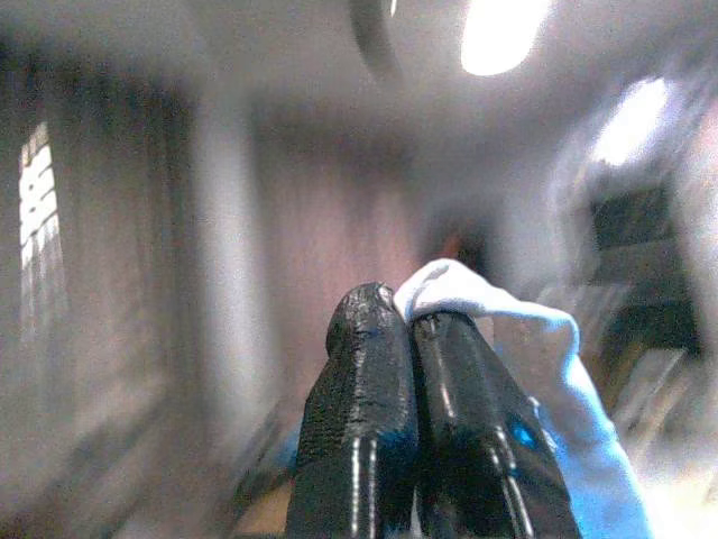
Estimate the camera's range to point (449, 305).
8.5 cm
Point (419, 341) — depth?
7.7 cm
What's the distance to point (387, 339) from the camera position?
7.2 cm
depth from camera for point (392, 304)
8.2 cm
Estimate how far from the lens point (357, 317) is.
7.8 cm
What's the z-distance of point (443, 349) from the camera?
7.3 cm
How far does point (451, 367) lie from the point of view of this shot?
6.9 cm
